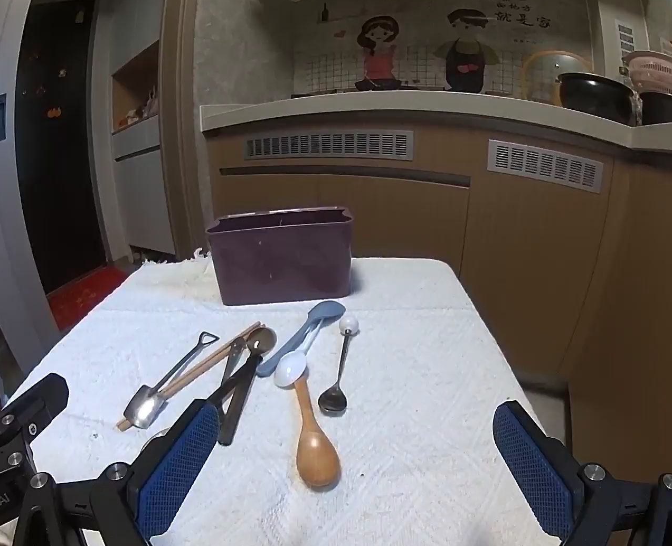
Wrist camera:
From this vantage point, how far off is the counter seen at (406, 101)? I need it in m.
approx. 0.720 meters
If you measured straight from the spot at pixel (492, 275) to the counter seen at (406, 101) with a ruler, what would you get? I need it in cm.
approx. 50.3 centimeters
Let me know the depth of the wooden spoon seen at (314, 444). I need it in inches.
approx. 8.2 inches
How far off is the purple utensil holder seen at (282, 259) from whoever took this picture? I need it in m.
approx. 0.410 meters
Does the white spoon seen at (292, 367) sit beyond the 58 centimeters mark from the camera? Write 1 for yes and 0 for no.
0
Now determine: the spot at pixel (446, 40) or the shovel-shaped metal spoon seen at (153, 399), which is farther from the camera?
the spot at pixel (446, 40)
